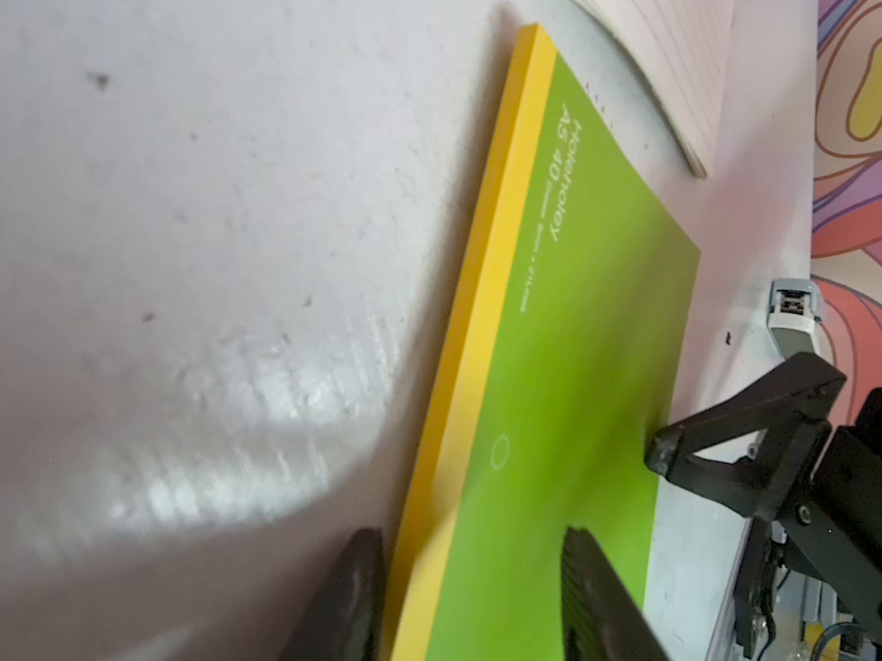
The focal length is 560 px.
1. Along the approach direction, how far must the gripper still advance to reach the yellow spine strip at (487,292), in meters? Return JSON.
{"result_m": 0.032}
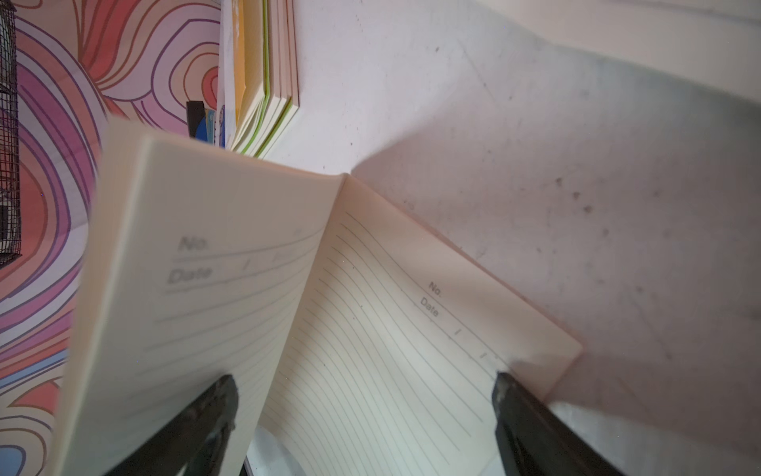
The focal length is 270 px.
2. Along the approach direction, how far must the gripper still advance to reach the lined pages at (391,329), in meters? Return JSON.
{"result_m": 0.045}
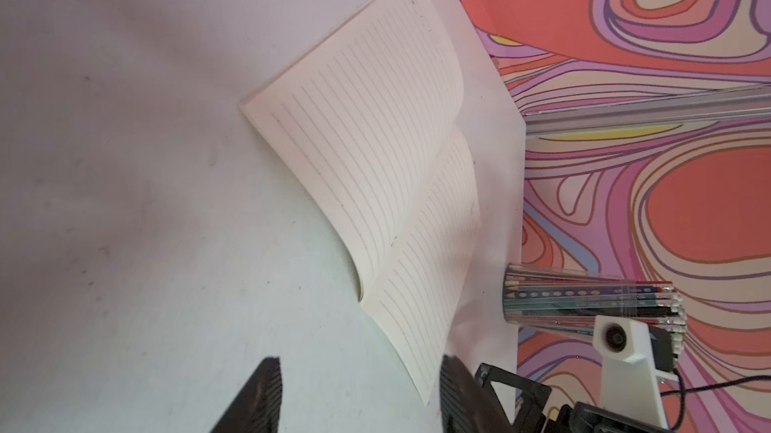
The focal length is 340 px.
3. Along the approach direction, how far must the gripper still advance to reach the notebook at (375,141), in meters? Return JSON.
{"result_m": 0.149}
